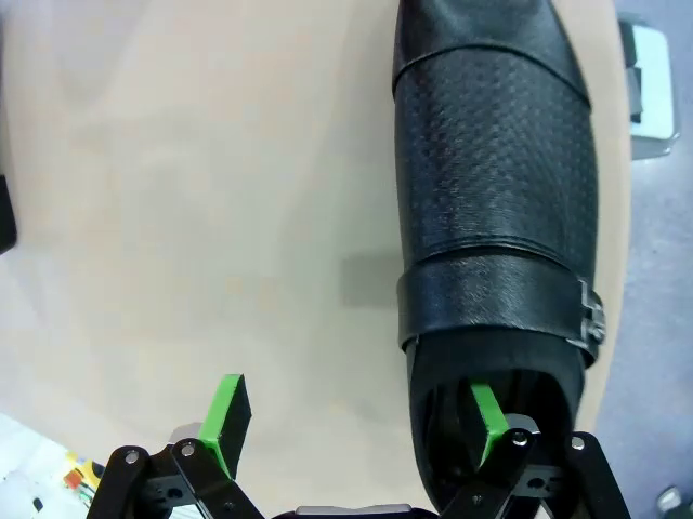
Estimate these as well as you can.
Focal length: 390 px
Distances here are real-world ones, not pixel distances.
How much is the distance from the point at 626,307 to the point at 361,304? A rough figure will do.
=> 1164 mm
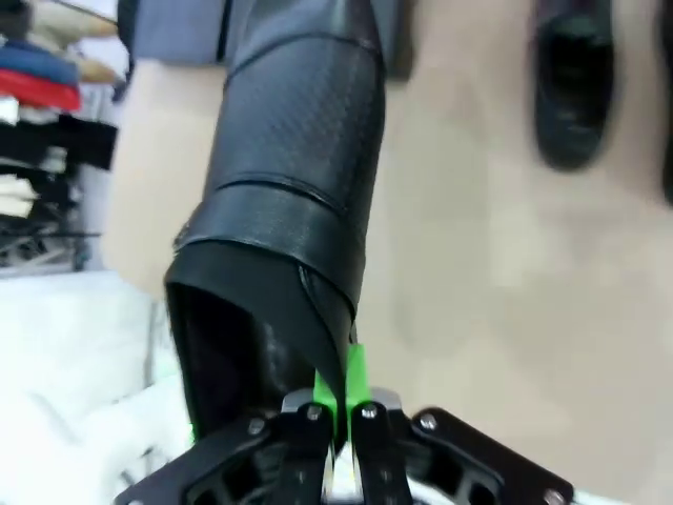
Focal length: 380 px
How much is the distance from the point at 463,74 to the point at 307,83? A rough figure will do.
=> 291 mm
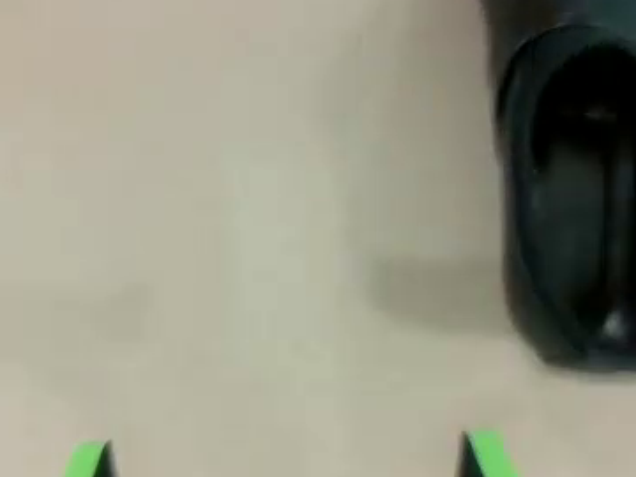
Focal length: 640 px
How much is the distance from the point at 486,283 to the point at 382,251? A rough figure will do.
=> 54 mm
